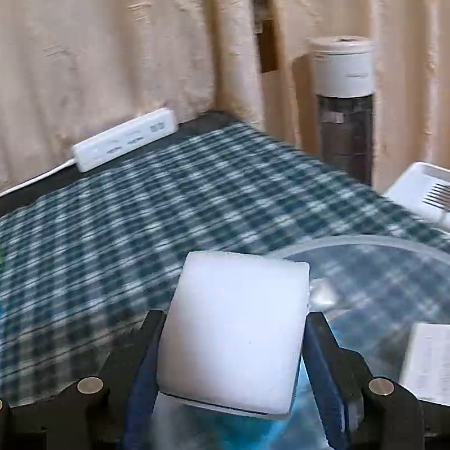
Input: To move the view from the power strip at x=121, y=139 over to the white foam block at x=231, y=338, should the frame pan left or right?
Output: right
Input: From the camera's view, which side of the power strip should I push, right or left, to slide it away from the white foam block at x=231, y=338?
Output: right
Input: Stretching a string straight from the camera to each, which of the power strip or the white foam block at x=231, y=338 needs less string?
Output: the white foam block
